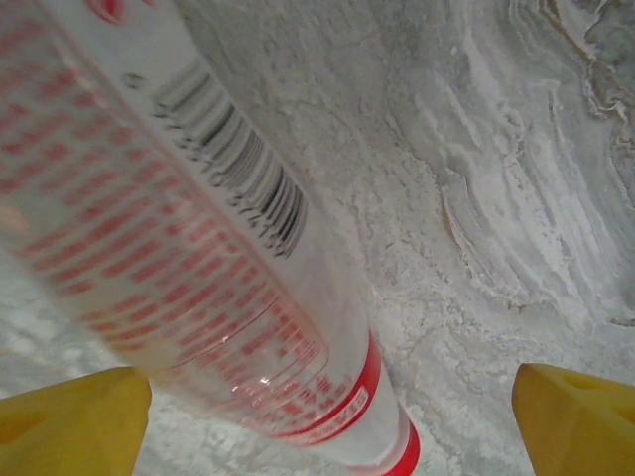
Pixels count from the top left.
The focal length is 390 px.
**What's the z-distance of point (391, 333) from the camera? No need to be exact.**
roughly 155 mm

**What's the z-distance of point (260, 177) from the camera? No need to be exact.**
roughly 69 mm

**What's the z-distance of point (499, 165) from the camera? No need to be exact.**
roughly 145 mm

**What's the z-distance of point (578, 295) from the camera? No need to be exact.**
roughly 185 mm

**What's the z-distance of point (618, 391) from the camera? No need to be exact.**
roughly 73 mm

**What's the z-distance of point (349, 198) from the camera? No need to be exact.**
roughly 130 mm

